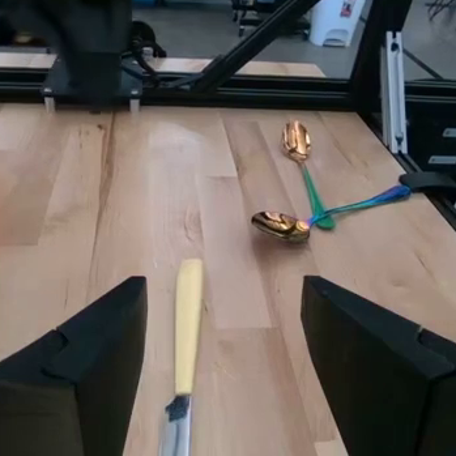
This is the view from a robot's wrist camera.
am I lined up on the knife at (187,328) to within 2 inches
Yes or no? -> No.
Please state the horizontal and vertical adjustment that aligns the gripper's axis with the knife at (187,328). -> Move 0.4 inches to the left and 4.3 inches down.
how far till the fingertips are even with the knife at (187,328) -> 5.9 inches in the pointing direction.
